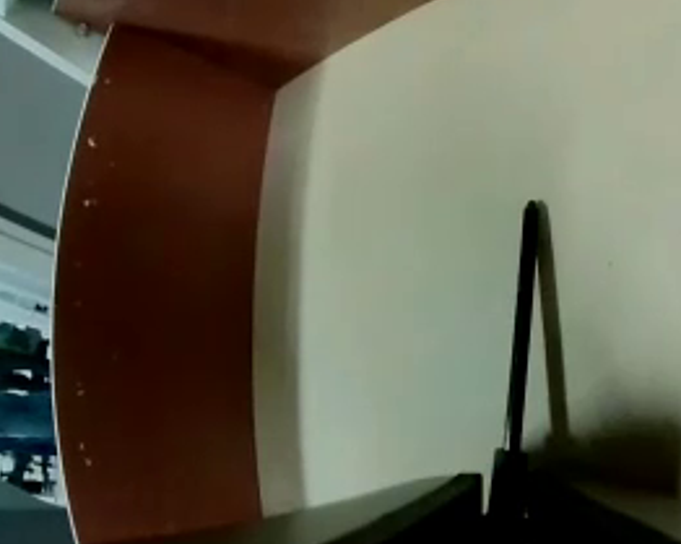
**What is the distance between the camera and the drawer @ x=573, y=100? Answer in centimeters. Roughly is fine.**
9 centimeters

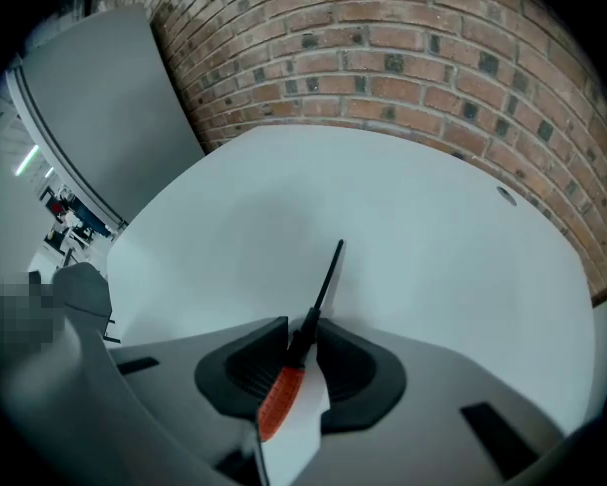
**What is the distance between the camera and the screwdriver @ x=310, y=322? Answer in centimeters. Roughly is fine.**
11 centimeters

